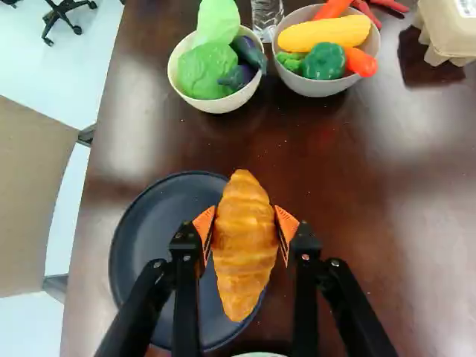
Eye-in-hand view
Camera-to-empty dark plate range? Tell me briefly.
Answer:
303 mm from the camera.
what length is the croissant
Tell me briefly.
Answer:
141 mm, roughly.
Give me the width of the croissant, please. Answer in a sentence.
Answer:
It measures about 61 mm.
